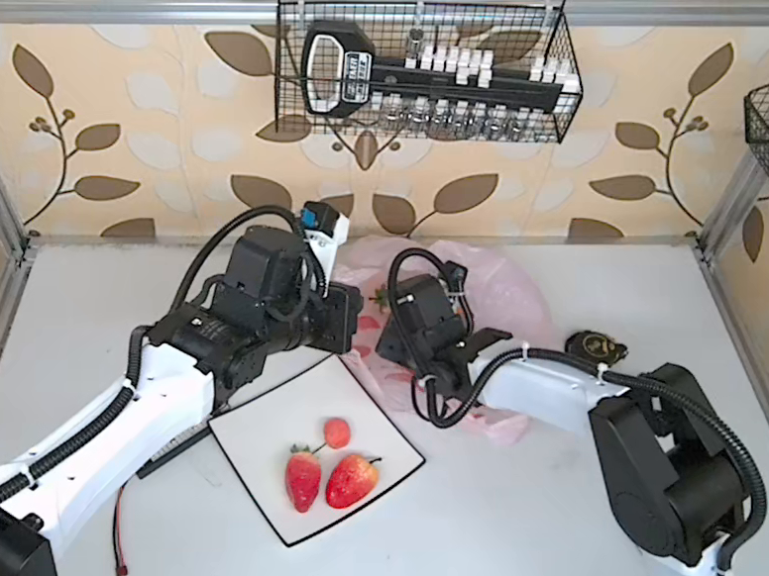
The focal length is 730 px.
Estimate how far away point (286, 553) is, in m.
0.884
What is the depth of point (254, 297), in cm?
62.2
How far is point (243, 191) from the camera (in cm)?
119.1
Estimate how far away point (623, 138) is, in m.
1.114
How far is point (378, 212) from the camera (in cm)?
122.8
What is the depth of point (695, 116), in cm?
107.8
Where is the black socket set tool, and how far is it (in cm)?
(342, 68), 85.6 cm
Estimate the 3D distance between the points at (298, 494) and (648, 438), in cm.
44.9
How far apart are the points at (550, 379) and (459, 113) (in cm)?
38.9
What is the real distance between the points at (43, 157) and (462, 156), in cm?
65.7
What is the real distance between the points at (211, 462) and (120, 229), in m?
0.490
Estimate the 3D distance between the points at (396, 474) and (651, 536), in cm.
41.1
